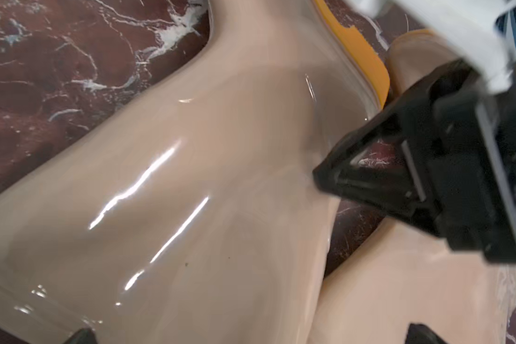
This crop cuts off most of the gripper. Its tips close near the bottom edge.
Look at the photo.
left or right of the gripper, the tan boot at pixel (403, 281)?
Right

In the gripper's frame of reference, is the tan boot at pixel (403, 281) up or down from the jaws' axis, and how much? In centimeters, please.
8.2cm down

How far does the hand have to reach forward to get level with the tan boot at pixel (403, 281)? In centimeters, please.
About 9.8cm

